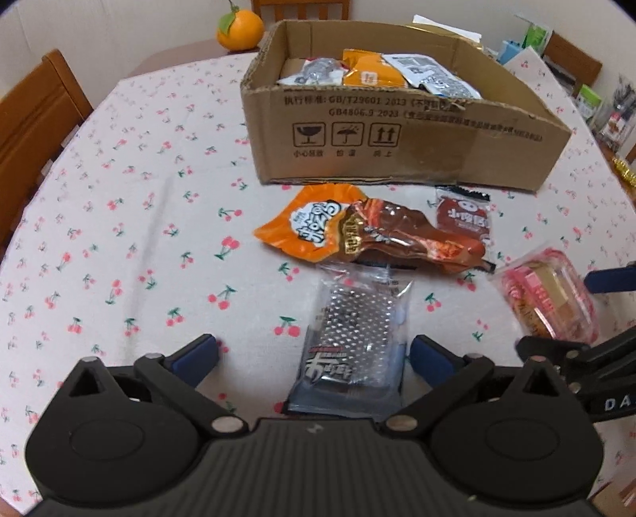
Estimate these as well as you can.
### I'd like the distance from the camera to the spot at pixel (496, 141). No need to be exact.
approximately 168 millimetres

### Does the spot at pixel (117, 348) appear closer to the camera than the spot at pixel (166, 127) in this picture? (yes/no)
yes

### What's the z-distance of the spot at pixel (557, 320) from the camera? No need to be exact.
approximately 130 millimetres

